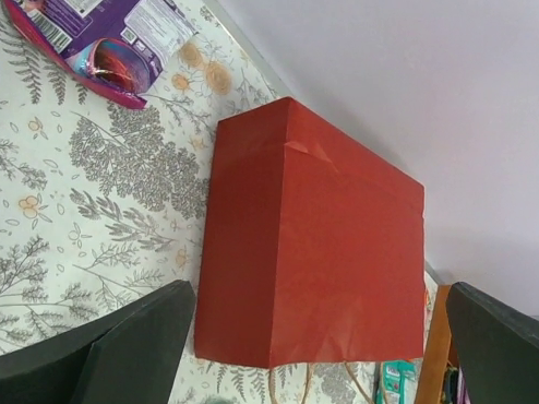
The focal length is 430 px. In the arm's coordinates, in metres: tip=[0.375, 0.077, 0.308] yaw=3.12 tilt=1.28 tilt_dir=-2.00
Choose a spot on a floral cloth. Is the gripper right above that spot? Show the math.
Floral cloth: at (92, 186)
Spot straight below the gripper: (15, 302)
Error right in the picture ≈ 0.046 m
Error up in the picture ≈ 0.104 m
Picture right, in the arm's axes = (cos(yaw), sin(yaw)) = (cos(3.12), sin(3.12)) = (-1.000, 0.022)
Picture up, in the arm's axes = (-sin(yaw), cos(yaw)) = (-0.022, -1.000)
Move = error right × picture right + error up × picture up = 0.046 × (-1.000, 0.022) + 0.104 × (-0.022, -1.000) = (-0.048, -0.103) m
Goal = tip + move = (0.375, 0.077) + (-0.048, -0.103) = (0.327, -0.026) m
Length of the move = √((-0.048)² + (-0.103)²) = 0.114 m
Lined up (within 0.02 m)? 0.114 ≥ 0.02, so no
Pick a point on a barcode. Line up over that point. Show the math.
Barcode: at (58, 38)
Spot straight below the gripper: (15, 302)
Error right in the picture ≈ -0.006 m (measured parallel to the ground, though from here the point appears right of the landing spot)
Error up in the picture ≈ 0.212 m
Picture right, in the arm's axes = (cos(yaw), sin(yaw)) = (cos(3.12), sin(3.12)) = (-1.000, 0.022)
Picture up, in the arm's axes = (-sin(yaw), cos(yaw)) = (-0.022, -1.000)
Move = error right × picture right + error up × picture up = -0.006 × (-1.000, 0.022) + 0.212 × (-0.022, -1.000) = (0.001, -0.212) m
Goal = tip + move = (0.375, 0.077) + (0.001, -0.212) = (0.376, -0.135) m
Length of the move = √(0.001² + (-0.212)²) = 0.212 m
Lined up to begin with (within 0.02 m)? 0.212 ≥ 0.02, so no
